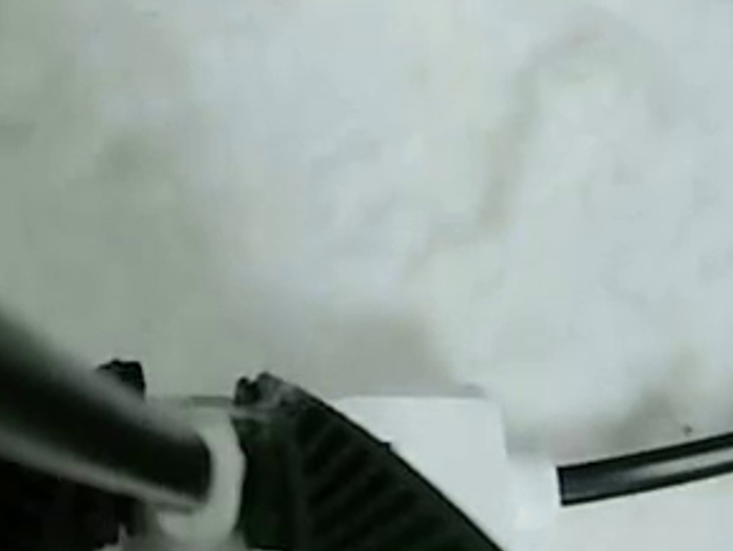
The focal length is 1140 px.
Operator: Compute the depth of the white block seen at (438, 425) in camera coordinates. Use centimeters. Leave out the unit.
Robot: 14.6
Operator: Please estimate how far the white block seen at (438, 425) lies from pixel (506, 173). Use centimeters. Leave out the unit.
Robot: 4.4
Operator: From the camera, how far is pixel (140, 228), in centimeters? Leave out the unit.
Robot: 16.5
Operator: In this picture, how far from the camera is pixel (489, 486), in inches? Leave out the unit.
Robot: 5.6
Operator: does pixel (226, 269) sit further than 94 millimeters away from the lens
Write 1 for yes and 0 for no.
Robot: 1
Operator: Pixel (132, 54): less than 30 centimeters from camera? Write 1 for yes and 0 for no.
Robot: 1
